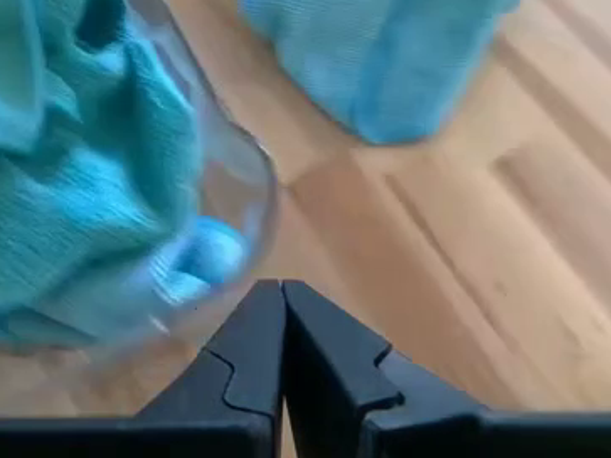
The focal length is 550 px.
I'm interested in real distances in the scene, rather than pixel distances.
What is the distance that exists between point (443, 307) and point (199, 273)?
4.40 inches

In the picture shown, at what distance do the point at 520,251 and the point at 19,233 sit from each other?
21.7 cm

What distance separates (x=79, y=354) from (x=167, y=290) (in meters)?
0.067

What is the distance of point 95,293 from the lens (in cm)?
20.6

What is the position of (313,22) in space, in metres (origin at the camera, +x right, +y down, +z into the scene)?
(0.004, -0.100, 0.264)

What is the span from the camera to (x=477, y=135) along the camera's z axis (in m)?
0.285

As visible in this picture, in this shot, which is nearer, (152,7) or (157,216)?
(157,216)

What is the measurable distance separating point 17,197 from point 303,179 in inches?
5.29

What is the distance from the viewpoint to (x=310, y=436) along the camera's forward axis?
0.270 feet

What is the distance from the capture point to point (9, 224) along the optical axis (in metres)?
0.185

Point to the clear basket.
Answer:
(249, 192)

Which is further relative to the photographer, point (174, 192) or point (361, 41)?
point (361, 41)

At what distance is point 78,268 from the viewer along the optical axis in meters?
0.203

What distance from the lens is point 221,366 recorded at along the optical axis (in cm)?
7.0

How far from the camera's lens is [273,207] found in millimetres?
266

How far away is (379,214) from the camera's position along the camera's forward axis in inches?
10.57

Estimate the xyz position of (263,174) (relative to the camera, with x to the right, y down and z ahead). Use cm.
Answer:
(-2.2, -2.7, 27.1)
